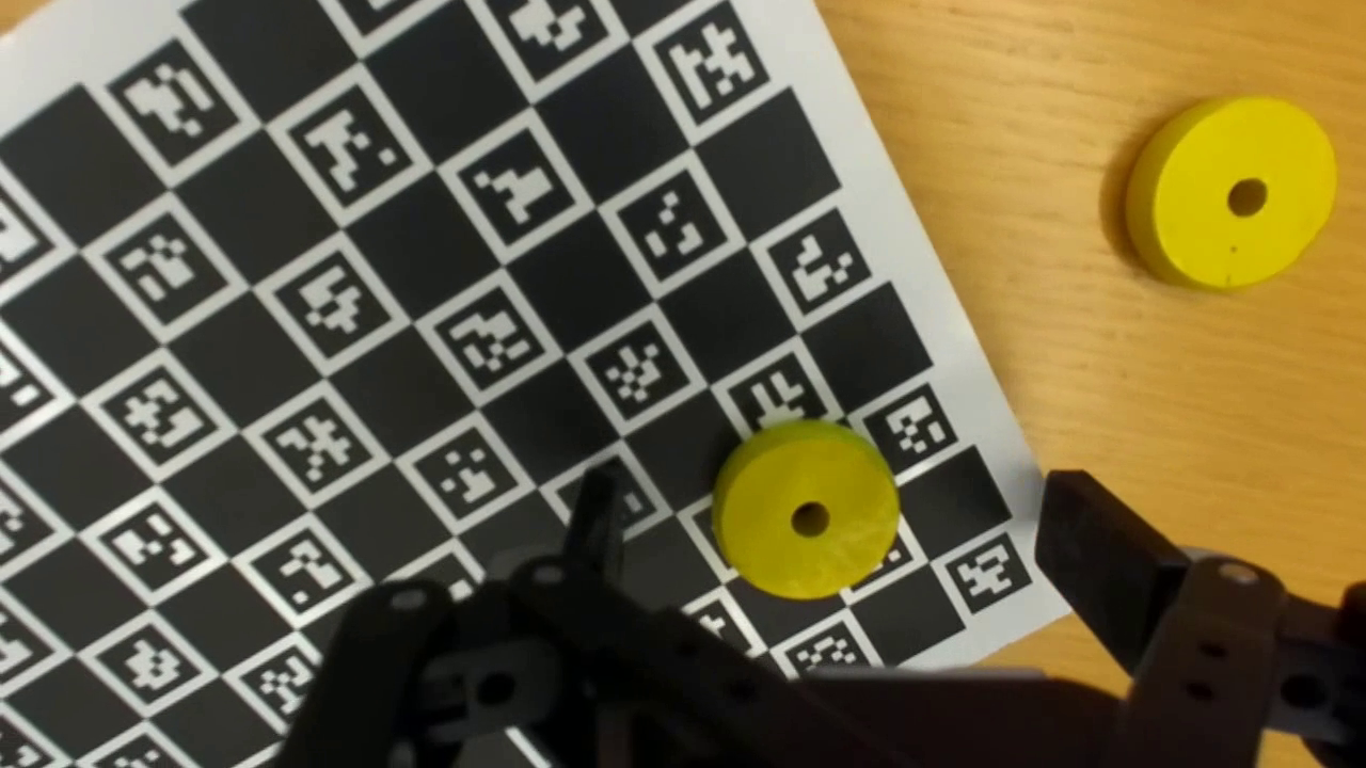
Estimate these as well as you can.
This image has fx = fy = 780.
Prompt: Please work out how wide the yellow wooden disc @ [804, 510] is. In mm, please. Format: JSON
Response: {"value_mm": 36}

